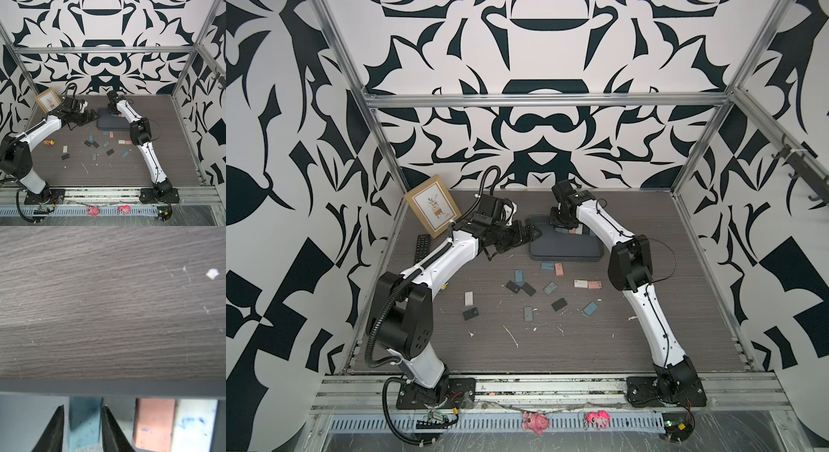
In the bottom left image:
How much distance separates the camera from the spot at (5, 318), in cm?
10.3 centimetres.
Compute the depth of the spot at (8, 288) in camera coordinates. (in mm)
102 millimetres.
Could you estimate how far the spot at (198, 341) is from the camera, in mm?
115 millimetres.
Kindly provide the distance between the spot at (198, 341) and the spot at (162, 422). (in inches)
2.5 inches.
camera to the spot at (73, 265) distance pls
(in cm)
10.5 centimetres.
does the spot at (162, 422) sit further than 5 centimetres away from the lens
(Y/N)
Y.
